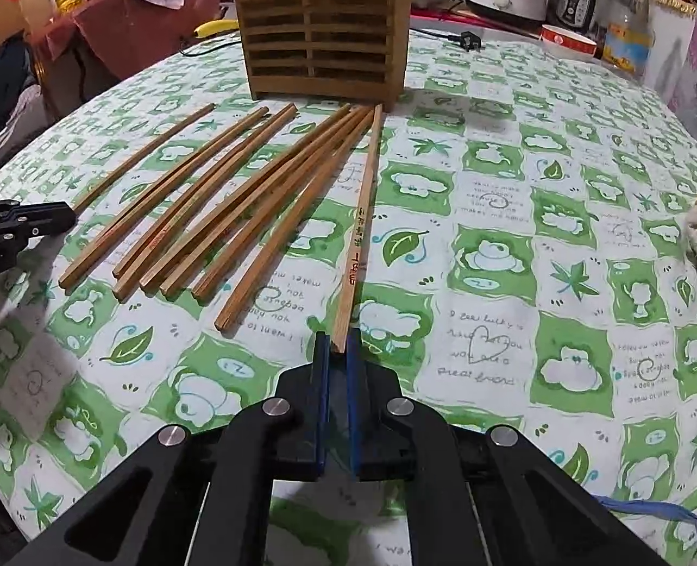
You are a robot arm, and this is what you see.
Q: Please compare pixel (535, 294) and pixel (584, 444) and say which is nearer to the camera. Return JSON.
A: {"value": "pixel (584, 444)"}
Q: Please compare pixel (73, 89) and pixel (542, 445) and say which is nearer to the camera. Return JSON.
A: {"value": "pixel (542, 445)"}
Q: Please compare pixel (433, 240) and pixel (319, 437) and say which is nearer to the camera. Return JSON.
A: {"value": "pixel (319, 437)"}
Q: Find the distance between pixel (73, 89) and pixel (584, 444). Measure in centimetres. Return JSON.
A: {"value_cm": 254.0}
